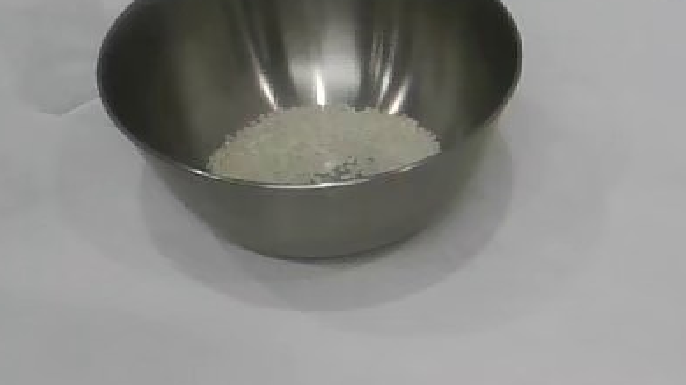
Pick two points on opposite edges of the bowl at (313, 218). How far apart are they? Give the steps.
True span ≈ 16.5 cm
Edges: (101, 99), (509, 99)
Span in pixels = 509 − 101 = 408 px
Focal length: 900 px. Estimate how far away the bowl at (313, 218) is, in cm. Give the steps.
Distance = focal length × true span / span in pixels = 900 × 16.5 / 408 = 36.4 cm
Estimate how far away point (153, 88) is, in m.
0.404
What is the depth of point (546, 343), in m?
0.375
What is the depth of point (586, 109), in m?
0.479
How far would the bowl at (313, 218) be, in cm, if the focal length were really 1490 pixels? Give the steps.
Distance = focal length × true span / span in pixels = 1490 × 16.5 / 408 = 60.3 cm
